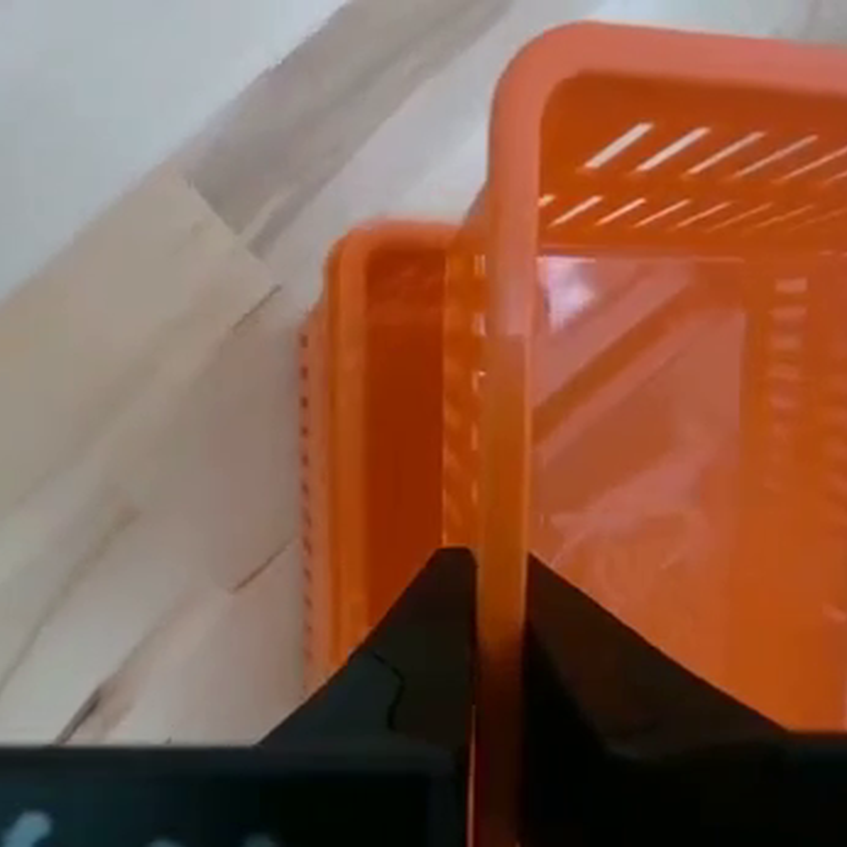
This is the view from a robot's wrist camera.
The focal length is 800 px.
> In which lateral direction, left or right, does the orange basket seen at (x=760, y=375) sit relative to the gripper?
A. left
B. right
B.
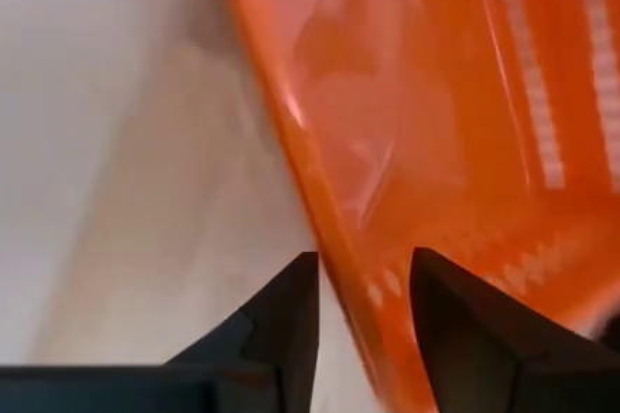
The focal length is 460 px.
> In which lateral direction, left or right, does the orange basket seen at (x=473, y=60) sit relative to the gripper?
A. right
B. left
A.
